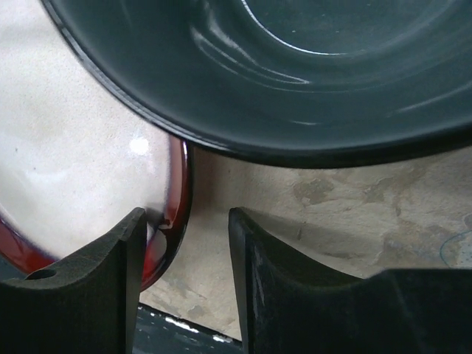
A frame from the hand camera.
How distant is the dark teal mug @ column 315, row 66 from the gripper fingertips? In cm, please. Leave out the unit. 8.1
